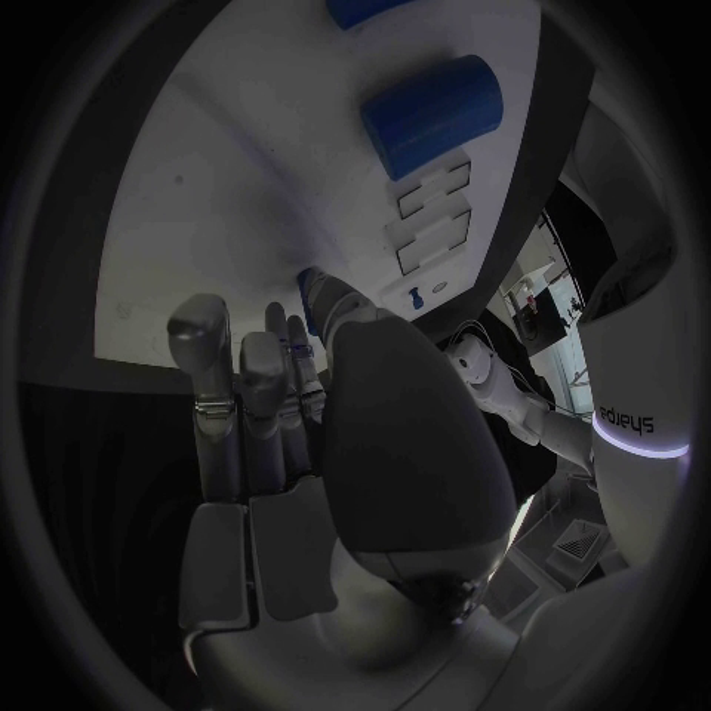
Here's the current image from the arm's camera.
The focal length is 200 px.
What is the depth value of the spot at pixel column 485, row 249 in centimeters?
21.7 cm
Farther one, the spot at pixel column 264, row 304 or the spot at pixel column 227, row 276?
the spot at pixel column 264, row 304
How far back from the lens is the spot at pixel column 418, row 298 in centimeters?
22.8 cm
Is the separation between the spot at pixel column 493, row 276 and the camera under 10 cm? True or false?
false
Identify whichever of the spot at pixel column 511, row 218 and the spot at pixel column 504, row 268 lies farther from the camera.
the spot at pixel column 504, row 268
